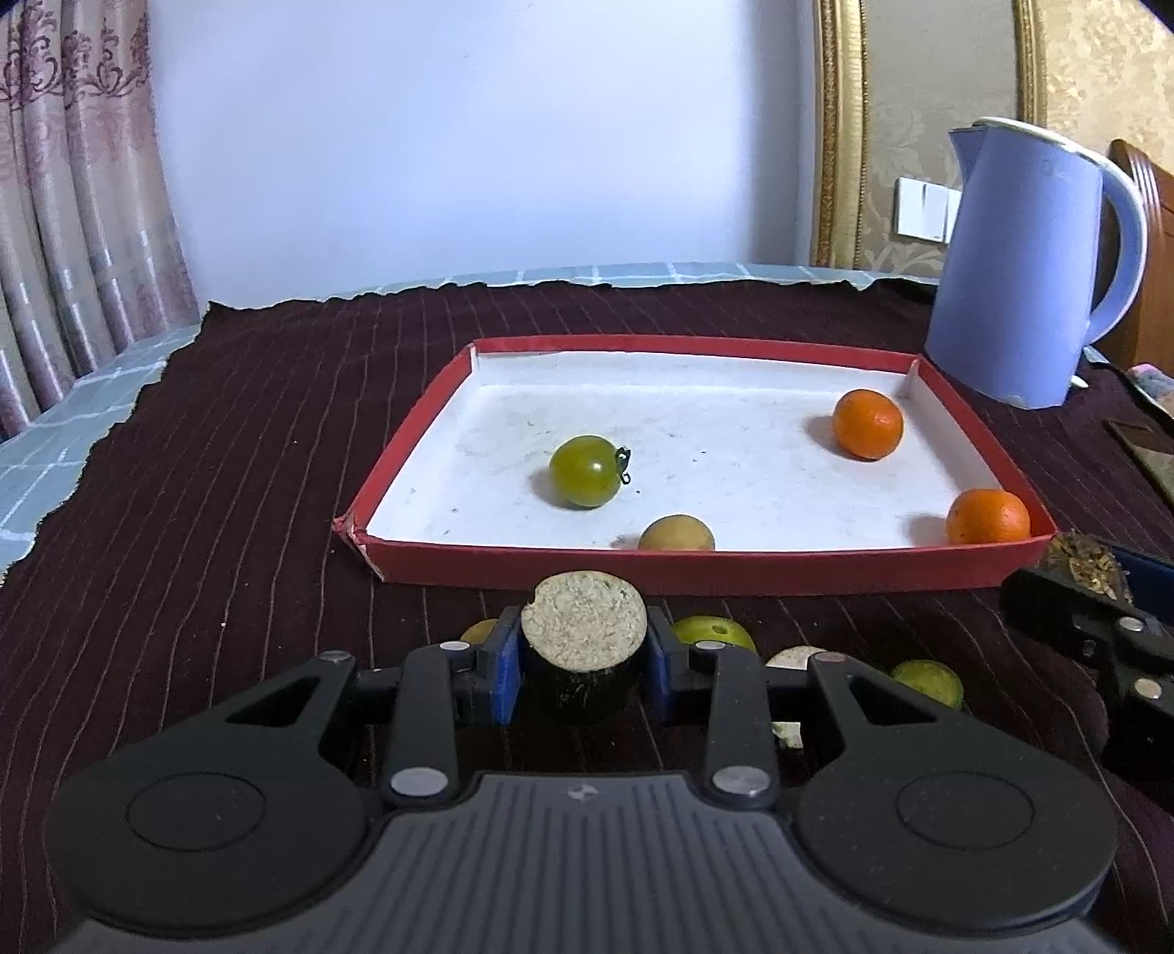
**Question:** If a text caption were centered exactly between the green tomato @ 585,471 and the blue electric kettle, on which side of the caption would the blue electric kettle be: right or left?
**Answer:** right

**Question:** Would a person facing the camera need to reach to their right to get the dark striped cloth @ 219,477?
**Answer:** yes

**Question:** If someone blew on the blue electric kettle from the side facing away from the middle of the photo, which way would it drift in the image, right or left?
**Answer:** left

